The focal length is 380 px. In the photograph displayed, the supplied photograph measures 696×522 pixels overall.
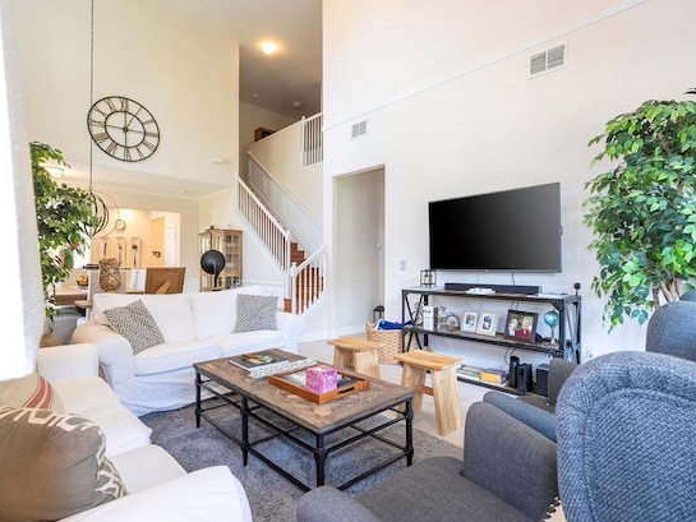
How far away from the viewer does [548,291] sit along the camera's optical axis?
3409mm

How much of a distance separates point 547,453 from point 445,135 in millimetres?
3694

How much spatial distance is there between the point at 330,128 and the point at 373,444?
15.0 ft

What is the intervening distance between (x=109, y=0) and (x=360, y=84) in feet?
14.0

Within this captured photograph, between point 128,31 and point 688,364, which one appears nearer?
point 688,364

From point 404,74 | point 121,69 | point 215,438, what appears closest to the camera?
point 215,438

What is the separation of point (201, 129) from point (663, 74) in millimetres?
6441

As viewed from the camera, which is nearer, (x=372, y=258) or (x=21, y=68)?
(x=21, y=68)

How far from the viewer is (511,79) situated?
3689 mm

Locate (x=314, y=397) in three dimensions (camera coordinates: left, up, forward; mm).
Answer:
(171, -698, 1917)

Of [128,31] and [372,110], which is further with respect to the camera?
[128,31]

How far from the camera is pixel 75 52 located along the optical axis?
5428 mm

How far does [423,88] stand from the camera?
14.4 feet

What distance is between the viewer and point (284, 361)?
8.52ft

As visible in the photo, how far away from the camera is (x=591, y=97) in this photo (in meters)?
3.21

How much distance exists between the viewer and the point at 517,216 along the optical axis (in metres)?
3.45

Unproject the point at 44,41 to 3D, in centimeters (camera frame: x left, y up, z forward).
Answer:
(424, 307, 517)

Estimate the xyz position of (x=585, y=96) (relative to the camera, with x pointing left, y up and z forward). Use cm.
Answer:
(-203, 141, 325)

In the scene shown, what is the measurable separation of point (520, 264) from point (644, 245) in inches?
43.8

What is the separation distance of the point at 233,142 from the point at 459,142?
15.4 ft

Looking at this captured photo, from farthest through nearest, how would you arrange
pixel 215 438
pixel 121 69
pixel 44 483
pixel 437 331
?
1. pixel 121 69
2. pixel 437 331
3. pixel 215 438
4. pixel 44 483

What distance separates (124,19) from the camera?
591 cm

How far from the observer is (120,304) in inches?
126
